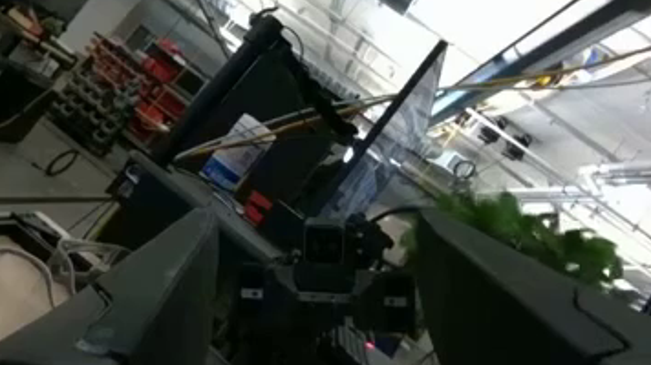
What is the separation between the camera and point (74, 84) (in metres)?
3.81

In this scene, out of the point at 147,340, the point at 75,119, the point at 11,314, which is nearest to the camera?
the point at 147,340

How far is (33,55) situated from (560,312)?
374.7 centimetres

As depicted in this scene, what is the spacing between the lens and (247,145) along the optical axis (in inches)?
55.55

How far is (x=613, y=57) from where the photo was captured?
3.44 metres

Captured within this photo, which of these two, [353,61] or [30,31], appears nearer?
[30,31]

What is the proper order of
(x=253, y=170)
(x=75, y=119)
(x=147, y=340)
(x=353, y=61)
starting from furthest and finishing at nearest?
(x=353, y=61)
(x=75, y=119)
(x=253, y=170)
(x=147, y=340)

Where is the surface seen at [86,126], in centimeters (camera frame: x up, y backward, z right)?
(37.5, -384.3, -161.6)

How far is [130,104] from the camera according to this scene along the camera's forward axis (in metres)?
3.83

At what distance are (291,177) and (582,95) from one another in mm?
3228

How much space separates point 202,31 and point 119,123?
0.98 metres

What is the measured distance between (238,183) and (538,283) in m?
1.37

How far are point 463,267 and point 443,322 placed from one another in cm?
1.1

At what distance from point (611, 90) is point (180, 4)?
3.05m

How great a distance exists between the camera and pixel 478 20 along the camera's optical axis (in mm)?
3878

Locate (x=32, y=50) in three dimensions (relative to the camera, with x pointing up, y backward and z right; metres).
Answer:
(0.780, -3.283, -1.736)

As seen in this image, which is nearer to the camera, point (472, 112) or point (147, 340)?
point (147, 340)

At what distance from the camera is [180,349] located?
78 millimetres

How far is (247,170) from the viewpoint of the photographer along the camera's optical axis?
1434 millimetres

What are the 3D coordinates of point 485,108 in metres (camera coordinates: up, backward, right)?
(0.539, -4.350, 1.130)

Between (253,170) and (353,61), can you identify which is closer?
(253,170)

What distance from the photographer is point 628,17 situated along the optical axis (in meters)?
2.82

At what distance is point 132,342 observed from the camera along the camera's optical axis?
2.37 inches
